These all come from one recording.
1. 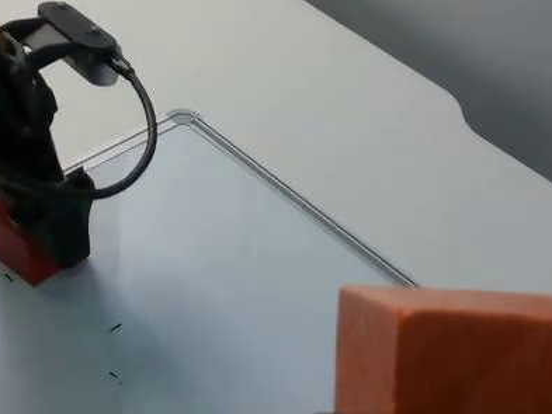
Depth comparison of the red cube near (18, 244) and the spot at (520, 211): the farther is the spot at (520, 211).
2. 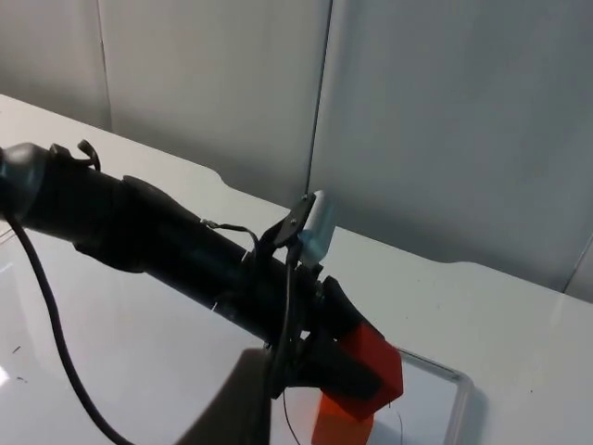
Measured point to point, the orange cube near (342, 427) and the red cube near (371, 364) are 8.4 cm apart.
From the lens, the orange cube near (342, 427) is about 49.2 cm away.
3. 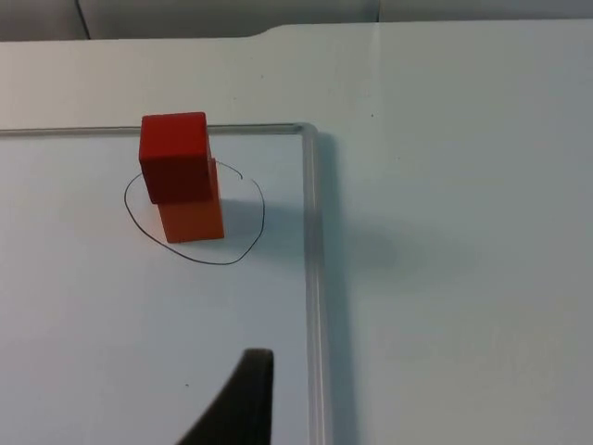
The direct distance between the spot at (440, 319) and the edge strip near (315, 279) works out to 10.2 cm.
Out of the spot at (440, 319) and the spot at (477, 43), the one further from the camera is the spot at (477, 43).
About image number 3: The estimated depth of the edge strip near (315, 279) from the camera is 46.0 cm.
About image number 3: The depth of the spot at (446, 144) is 57.1 cm.
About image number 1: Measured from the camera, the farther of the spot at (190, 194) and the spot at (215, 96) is the spot at (215, 96).
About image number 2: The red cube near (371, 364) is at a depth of 44.4 cm.
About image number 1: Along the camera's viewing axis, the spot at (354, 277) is 64.4 cm out.
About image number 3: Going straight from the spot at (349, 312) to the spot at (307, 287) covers 3.9 cm.
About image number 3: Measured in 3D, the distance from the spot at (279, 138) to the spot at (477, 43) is 29.8 cm.
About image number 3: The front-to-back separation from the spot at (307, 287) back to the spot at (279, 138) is 12.3 cm.
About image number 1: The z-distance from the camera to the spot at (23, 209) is 55.2 cm.
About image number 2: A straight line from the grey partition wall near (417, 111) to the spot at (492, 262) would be 24.6 cm long.
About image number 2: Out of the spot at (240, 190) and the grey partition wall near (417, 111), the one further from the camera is the spot at (240, 190).
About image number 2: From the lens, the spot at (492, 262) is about 81.2 cm away.
